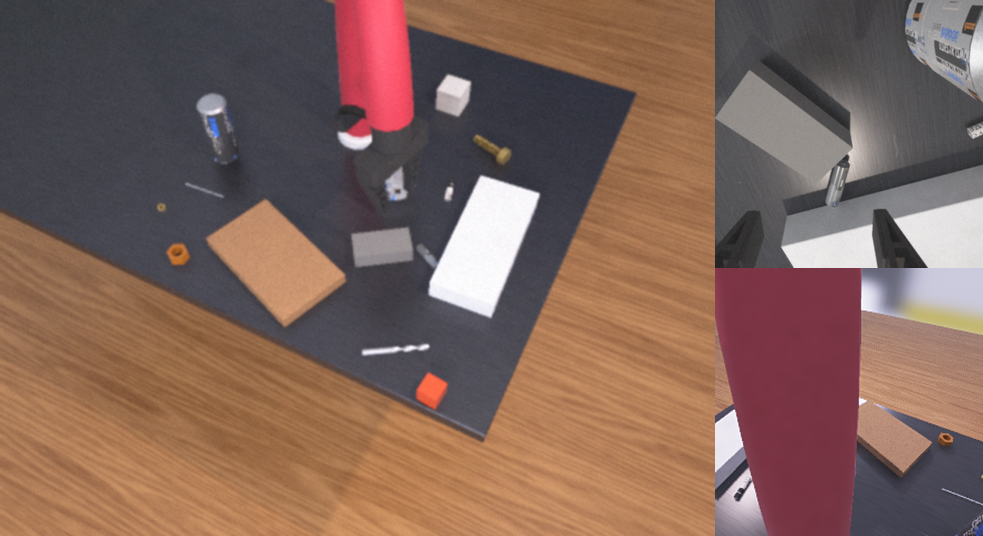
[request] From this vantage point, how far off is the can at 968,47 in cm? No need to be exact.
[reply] I'd estimate 11 centimetres.
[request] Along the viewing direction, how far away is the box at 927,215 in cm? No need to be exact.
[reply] Roughly 24 centimetres from the viewpoint.
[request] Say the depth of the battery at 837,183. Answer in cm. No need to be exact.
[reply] Depth: 25 centimetres.
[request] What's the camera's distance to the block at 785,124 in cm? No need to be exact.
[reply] Estimated at 20 centimetres.
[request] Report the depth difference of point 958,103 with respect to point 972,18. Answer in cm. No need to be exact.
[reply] Estimated 13 centimetres.
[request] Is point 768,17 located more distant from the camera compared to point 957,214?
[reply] no
